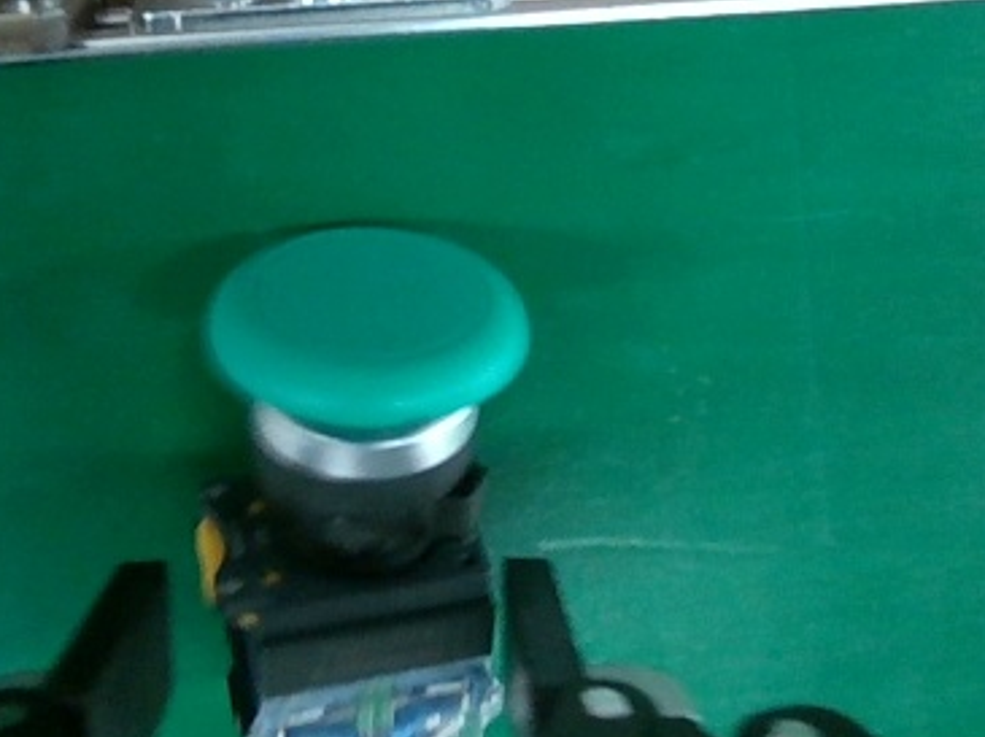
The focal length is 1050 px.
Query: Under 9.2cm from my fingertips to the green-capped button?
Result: Yes.
